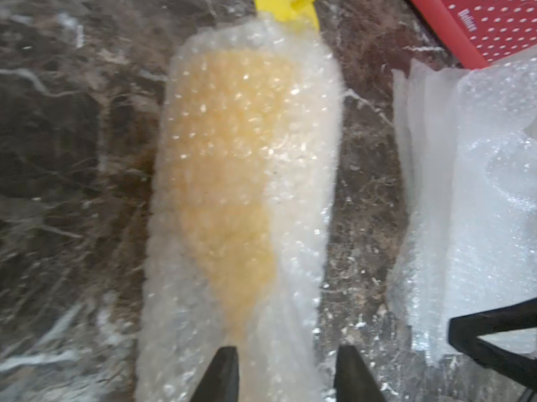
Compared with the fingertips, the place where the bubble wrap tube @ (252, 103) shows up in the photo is higher.
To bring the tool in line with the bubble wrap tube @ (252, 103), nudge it left.
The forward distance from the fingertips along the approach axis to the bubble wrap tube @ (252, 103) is 8.3 centimeters.
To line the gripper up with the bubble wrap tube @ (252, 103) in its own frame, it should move 1.5 centimeters to the left and 5.1 centimeters up.
